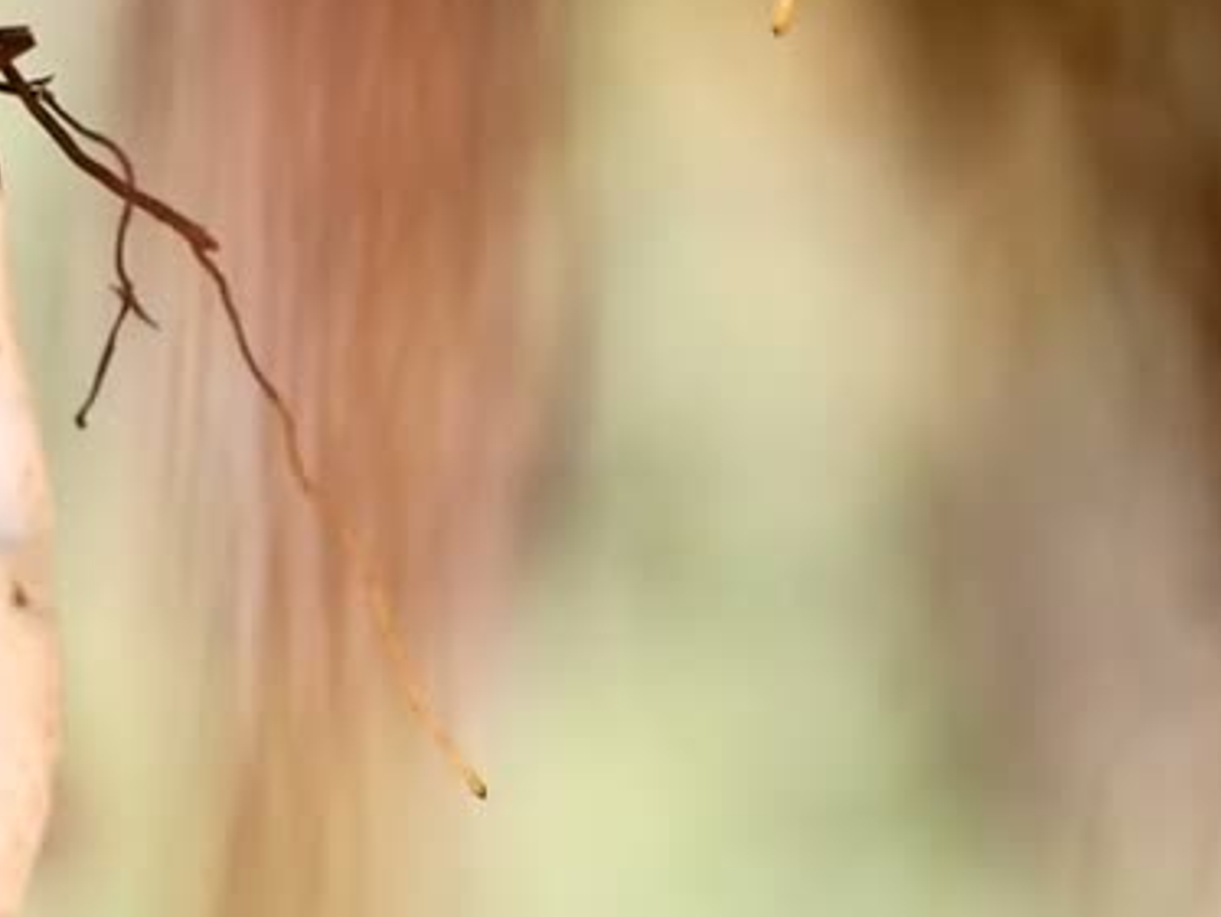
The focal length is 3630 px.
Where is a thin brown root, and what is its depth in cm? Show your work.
Pixel: (275, 406)
Edge pixels: (8, 66), (484, 797)
Span in pixels = sqrt((484 - 8)**2 + (797 - 66)**2) = 872 px
Actual span ~ 10.0 cm
Depth = focal length * actual span / span in pixels = 3630 * 10.0 / 872 = 41.6 cm
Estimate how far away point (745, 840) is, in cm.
47.4
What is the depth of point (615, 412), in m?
0.47
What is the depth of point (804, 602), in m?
0.47
